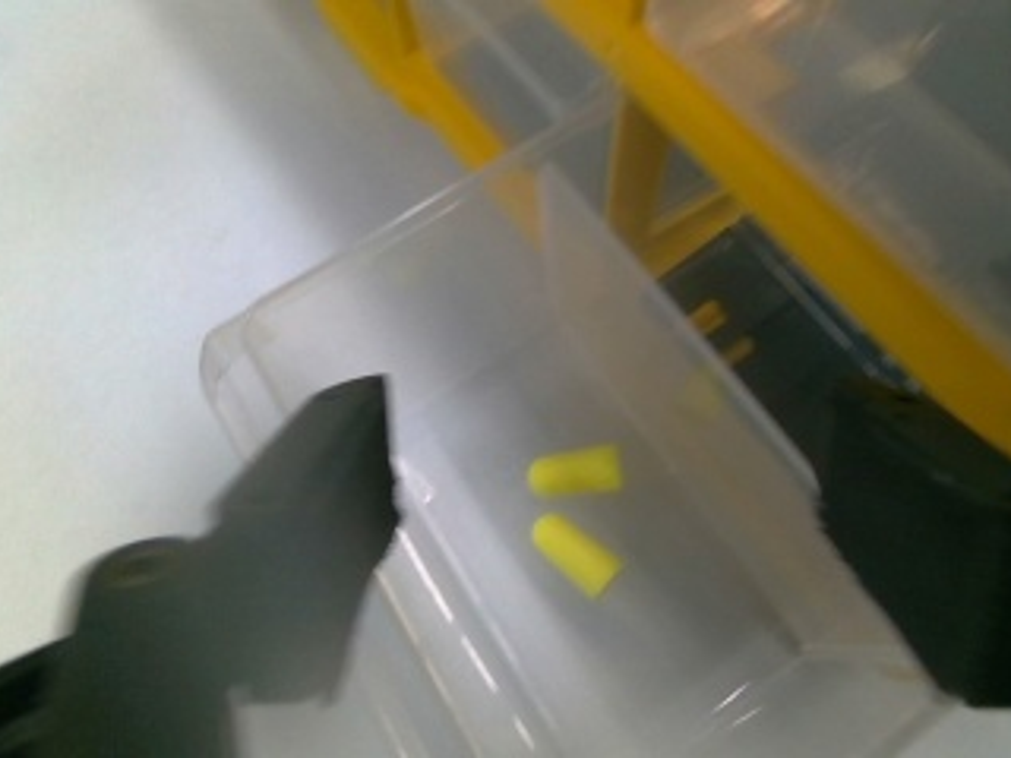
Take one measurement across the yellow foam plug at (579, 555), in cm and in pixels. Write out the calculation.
Physical size ≈ 2.4 cm
Opposite edges: (538, 519), (609, 582)
Size in the image = √((609 - 538)² + (582 - 519)²) = 95 px
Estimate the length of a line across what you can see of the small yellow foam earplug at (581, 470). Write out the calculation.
Physical size ≈ 2.5 cm
Opposite edges: (528, 476), (619, 467)
Size in the image = √((619 - 528)² + (476 - 467)²) = 91 px
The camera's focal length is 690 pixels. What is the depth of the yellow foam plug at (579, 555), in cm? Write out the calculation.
Distance = focal length · physical size / size in the image = 690 · 2.4 / 95 = 17.4 cm
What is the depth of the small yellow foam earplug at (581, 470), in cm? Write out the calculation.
Distance = focal length · physical size / size in the image = 690 · 2.5 / 91 = 19.0 cm
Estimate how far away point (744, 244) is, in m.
0.218
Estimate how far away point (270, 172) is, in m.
0.264
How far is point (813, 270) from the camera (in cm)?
11.8
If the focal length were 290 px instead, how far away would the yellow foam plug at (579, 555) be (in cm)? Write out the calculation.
Distance = focal length · physical size / size in the image = 290 · 2.4 / 95 = 7.3 cm
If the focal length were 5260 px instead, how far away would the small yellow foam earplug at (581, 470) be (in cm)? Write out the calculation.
Distance = focal length · physical size / size in the image = 5260 · 2.5 / 91 = 144.5 cm
